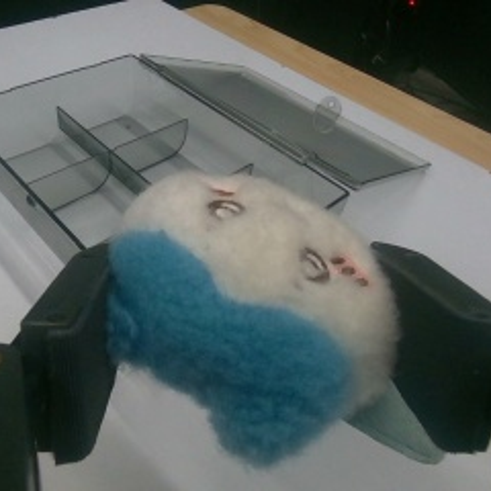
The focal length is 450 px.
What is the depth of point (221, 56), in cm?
42.6
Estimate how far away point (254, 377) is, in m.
0.062
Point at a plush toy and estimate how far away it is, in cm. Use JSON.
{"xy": [252, 305], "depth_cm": 6.5}
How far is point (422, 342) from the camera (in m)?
0.072
